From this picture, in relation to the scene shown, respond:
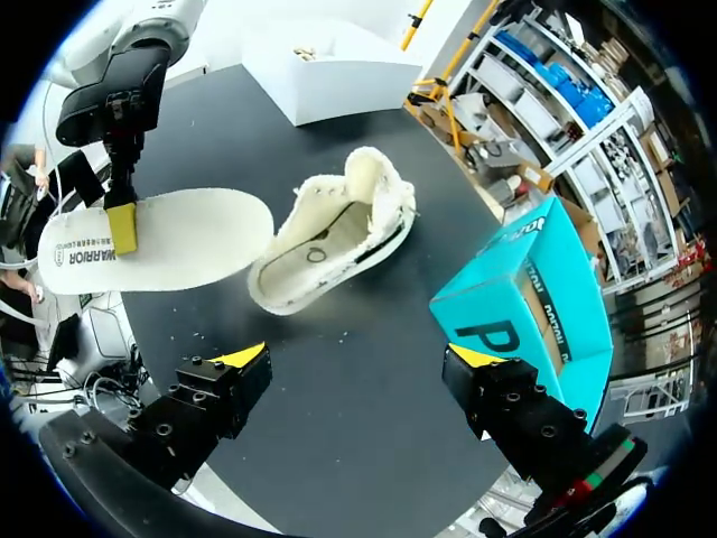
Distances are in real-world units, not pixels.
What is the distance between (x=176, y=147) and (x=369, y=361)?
0.487 metres

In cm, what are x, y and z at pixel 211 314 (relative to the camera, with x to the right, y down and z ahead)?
(-18.3, 5.9, 24.6)

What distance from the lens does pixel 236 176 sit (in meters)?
0.313

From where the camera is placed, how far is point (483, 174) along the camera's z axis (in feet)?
4.576

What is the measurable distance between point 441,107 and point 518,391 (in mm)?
2454

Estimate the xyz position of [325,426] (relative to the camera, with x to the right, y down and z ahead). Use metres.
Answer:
(-0.043, 0.199, 0.244)

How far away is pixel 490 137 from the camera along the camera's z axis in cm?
166.2

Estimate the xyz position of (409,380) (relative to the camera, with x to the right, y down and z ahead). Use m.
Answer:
(0.068, 0.156, 0.293)

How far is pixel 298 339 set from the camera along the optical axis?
27.1 cm

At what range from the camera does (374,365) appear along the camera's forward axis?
28.7cm

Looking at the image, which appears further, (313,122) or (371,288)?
(313,122)

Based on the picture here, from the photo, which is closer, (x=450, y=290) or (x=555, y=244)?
(x=450, y=290)

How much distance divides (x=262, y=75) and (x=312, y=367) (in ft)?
1.892

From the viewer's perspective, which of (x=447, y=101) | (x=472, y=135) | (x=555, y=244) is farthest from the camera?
(x=472, y=135)

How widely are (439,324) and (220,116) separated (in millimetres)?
556

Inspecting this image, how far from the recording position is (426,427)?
0.276 metres

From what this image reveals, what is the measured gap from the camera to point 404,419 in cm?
27.3

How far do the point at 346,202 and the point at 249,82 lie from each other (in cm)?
46.2

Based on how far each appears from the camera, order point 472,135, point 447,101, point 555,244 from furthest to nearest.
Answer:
1. point 472,135
2. point 447,101
3. point 555,244

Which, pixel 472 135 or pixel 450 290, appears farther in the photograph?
pixel 472 135

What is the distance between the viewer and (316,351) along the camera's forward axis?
0.895ft

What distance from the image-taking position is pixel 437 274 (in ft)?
1.183

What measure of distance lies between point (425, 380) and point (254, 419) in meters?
0.234
